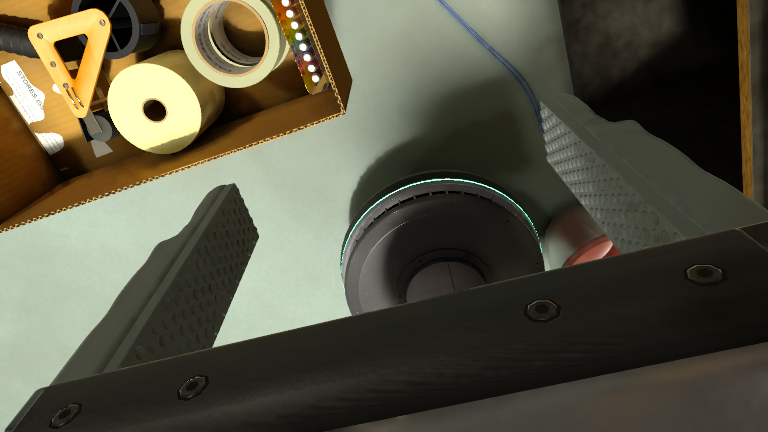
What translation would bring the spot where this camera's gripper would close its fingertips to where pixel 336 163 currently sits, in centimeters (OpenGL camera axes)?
(-11.4, 10.7, -101.1)

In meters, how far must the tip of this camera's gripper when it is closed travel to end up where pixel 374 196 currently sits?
0.861

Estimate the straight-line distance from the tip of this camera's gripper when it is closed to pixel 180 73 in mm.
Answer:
468

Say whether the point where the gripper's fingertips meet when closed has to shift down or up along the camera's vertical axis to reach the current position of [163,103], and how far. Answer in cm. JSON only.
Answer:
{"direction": "up", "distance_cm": 11.1}

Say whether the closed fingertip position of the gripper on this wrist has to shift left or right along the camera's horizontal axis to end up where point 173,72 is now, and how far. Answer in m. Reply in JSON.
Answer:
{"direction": "left", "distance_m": 0.234}

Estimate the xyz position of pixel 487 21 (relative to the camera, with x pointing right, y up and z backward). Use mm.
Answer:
(216, 406, -1062)

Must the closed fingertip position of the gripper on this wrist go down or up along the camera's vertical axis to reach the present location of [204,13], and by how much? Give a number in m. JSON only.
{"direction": "up", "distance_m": 0.205}

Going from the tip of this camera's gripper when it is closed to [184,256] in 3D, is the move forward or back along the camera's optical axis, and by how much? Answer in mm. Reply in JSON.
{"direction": "back", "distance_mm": 44}

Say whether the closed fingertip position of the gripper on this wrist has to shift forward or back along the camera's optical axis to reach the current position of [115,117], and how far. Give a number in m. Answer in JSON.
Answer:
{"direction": "forward", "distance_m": 0.396}

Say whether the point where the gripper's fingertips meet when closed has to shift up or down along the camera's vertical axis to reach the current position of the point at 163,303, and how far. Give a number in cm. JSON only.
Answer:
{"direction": "down", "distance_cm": 3.7}

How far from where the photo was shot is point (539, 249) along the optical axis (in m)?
1.006

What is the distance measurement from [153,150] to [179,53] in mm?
127

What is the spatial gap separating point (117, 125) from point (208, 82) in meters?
0.115

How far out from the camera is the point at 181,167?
542 millimetres

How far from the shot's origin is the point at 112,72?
2.156ft

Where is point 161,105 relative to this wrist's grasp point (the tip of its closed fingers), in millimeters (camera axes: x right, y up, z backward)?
(-274, 119, -438)

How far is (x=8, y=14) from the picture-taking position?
0.626m

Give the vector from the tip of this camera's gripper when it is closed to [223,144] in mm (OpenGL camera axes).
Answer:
(-184, 65, -390)

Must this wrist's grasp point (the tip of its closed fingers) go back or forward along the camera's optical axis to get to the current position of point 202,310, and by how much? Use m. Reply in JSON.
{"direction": "back", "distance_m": 0.044}

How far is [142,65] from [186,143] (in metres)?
0.095
